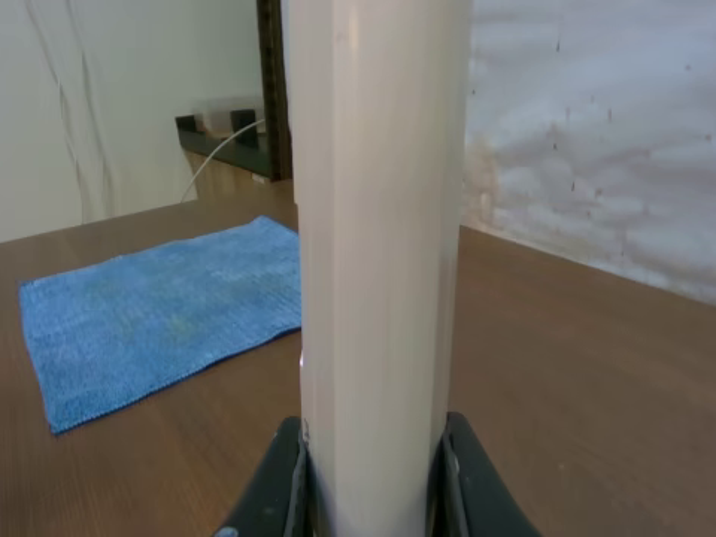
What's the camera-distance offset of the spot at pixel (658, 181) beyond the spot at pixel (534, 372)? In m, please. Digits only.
0.078
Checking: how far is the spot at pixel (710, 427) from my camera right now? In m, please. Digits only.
0.287
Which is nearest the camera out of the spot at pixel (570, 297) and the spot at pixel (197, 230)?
spot at pixel (570, 297)
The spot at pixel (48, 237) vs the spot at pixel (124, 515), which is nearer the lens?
spot at pixel (124, 515)
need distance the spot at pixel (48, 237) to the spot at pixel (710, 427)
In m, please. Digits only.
0.779
